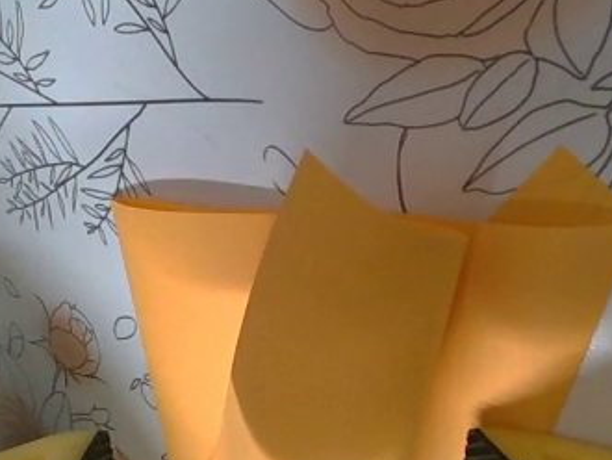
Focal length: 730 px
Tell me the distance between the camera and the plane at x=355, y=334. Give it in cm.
about 9.2 cm
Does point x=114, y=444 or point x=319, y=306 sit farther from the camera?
point x=114, y=444
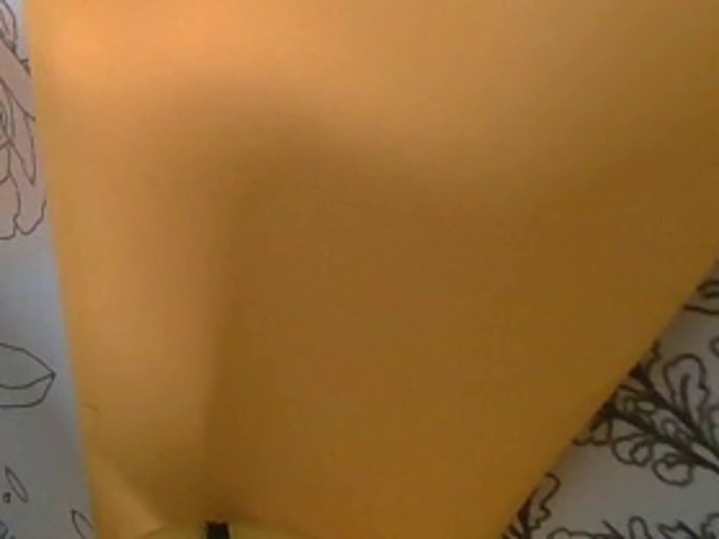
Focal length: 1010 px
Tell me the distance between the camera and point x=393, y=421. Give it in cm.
about 7.9 cm
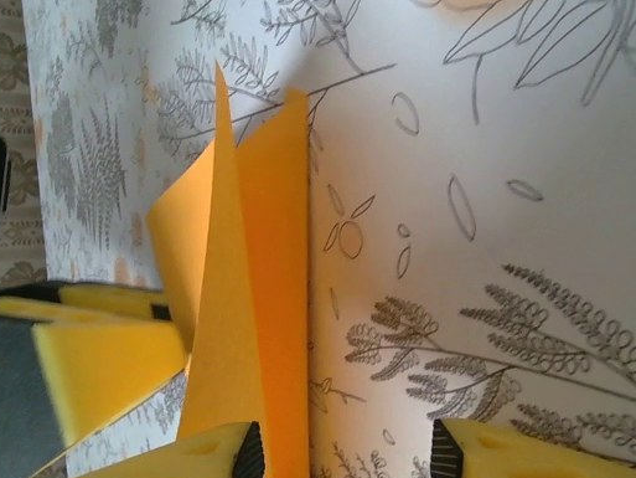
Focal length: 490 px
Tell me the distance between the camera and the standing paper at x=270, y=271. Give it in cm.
about 13.1 cm
